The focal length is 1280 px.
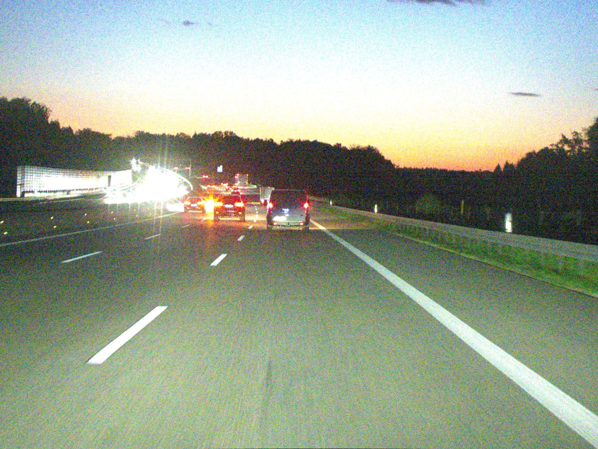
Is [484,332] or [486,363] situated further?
[484,332]

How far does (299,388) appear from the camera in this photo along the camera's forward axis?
10.4m

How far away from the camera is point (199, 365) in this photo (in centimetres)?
1196

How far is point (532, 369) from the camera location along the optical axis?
11.9 m

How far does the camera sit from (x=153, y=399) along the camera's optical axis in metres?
9.91

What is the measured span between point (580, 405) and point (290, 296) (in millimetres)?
10942

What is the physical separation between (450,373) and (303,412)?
2.66m

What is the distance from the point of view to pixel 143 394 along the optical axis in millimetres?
10089

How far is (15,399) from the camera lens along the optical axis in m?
9.73

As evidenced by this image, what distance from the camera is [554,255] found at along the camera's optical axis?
98.9ft

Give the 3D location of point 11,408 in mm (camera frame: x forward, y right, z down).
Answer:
(9324, -2086, 1324)

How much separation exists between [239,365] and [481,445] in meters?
4.26

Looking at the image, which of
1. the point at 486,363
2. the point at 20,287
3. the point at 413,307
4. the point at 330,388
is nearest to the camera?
the point at 330,388

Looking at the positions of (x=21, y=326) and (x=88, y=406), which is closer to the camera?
(x=88, y=406)

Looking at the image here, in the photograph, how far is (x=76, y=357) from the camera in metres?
12.4

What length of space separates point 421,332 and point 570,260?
46.1ft

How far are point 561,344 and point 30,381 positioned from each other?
6.18m

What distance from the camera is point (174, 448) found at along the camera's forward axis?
805 cm

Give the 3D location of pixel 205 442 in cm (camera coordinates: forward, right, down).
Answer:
(819, -60, 138)

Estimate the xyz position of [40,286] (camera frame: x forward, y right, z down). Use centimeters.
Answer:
(2177, -438, 105)

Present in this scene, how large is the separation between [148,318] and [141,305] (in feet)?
7.08

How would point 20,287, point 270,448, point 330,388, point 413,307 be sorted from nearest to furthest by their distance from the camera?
point 270,448
point 330,388
point 413,307
point 20,287

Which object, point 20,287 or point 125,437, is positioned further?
point 20,287
